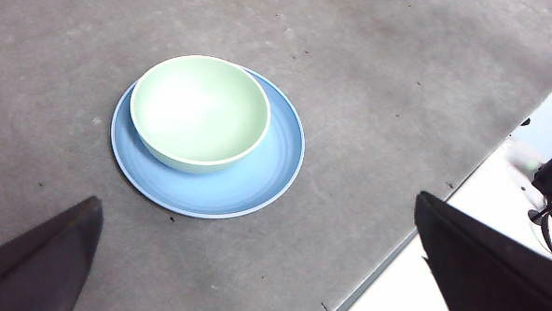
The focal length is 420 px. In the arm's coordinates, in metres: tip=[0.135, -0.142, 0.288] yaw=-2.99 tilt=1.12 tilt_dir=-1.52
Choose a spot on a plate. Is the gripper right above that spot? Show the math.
Plate: pixel (272, 161)
Spot straight below the gripper: below the picture
Error right in the picture ≈ 0.063 m
Error up in the picture ≈ 0.205 m
Picture right, in the arm's axes = (cos(yaw), sin(yaw)) = (cos(-2.99), sin(-2.99)) = (-0.989, -0.151)
Picture up, in the arm's axes = (-sin(yaw), cos(yaw)) = (0.151, -0.989)
Move = error right × picture right + error up × picture up = 0.063 × (-0.989, -0.151) + 0.205 × (0.151, -0.989) = (-0.031, -0.212) m
New position = tip + move = (0.135, -0.142) + (-0.031, -0.212) = (0.104, -0.354) m
Length of the move = √((-0.031)² + (-0.212)²) = 0.214 m
Lined up (within 0.02 m)? 0.214 ≥ 0.02, so no
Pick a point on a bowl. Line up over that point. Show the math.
Bowl: pixel (200, 108)
Spot straight below the gripper: below the picture
Error right in the picture ≈ -0.022 m
Error up in the picture ≈ 0.265 m
Picture right, in the arm's axes = (cos(yaw), sin(yaw)) = (cos(-2.99), sin(-2.99)) = (-0.989, -0.151)
Picture up, in the arm's axes = (-sin(yaw), cos(yaw)) = (0.151, -0.989)
Move = error right × picture right + error up × picture up = -0.022 × (-0.989, -0.151) + 0.265 × (0.151, -0.989) = (0.062, -0.259) m
New position = tip + move = (0.135, -0.142) + (0.062, -0.259) = (0.197, -0.401) m
Length of the move = √(0.062² + (-0.259)²) = 0.266 m
Lined up before moving (within 0.02 m)? 0.266 ≥ 0.02, so no
